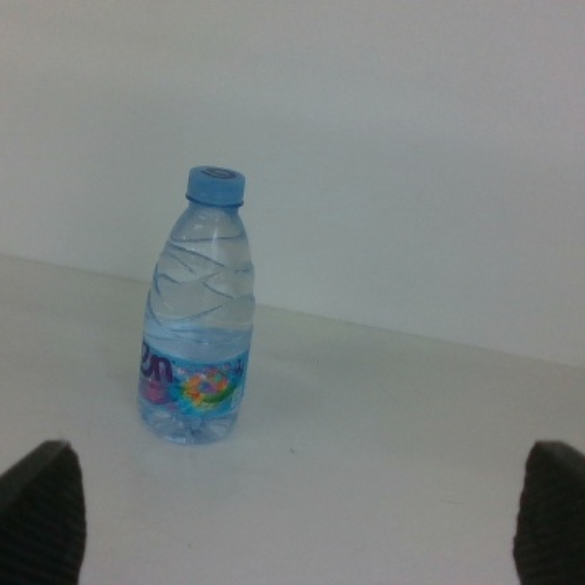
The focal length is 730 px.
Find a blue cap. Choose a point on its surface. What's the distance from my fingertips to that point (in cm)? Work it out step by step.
Where the fingertips would meet: at (308, 488), depth ≈ 11.9 cm
Blue cap: at (215, 184), depth ≈ 40.8 cm
Forward = object depth - fingertip depth = 40.8 - 11.9 = 28.9 cm
Right of the fingertips ≈ -3.6 cm
Down from the fingertips ≈ -9.2 cm
Total distance = √(forward² + right² + down²) = √(28.9² + (-3.6)² + (-9.2)²) = 30.5 cm
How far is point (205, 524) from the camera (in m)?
0.396
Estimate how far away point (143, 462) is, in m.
0.436
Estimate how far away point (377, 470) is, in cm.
47.1
